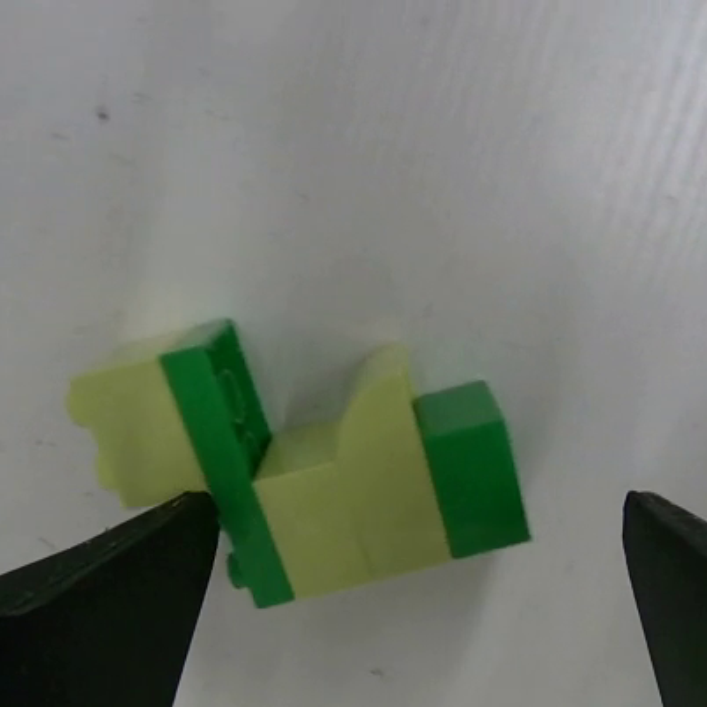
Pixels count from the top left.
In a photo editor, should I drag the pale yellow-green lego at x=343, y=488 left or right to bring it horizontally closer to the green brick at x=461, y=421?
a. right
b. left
a.

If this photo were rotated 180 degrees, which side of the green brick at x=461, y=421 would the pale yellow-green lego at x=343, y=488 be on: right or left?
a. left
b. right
b.

